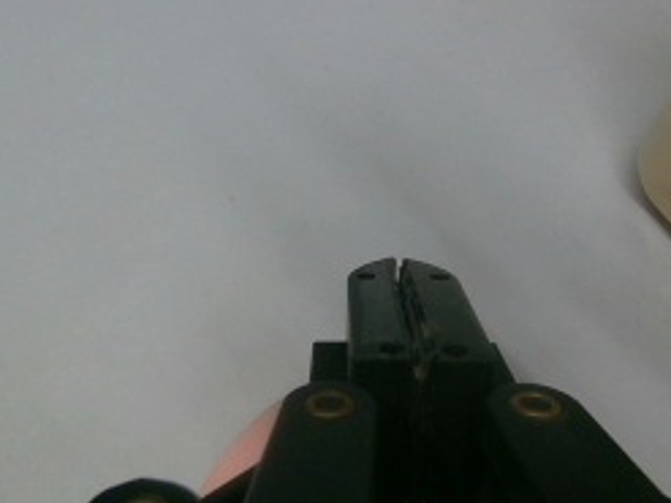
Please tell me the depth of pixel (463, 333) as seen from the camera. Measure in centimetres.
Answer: Roughly 7.9 centimetres.
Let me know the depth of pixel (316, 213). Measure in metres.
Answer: Roughly 0.160 metres.
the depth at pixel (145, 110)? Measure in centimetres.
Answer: Roughly 17.6 centimetres.
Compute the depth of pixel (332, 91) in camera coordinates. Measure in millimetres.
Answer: Roughly 179 millimetres.
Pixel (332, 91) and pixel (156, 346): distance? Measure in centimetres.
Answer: Roughly 9.0 centimetres.
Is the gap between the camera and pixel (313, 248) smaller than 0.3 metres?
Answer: Yes.
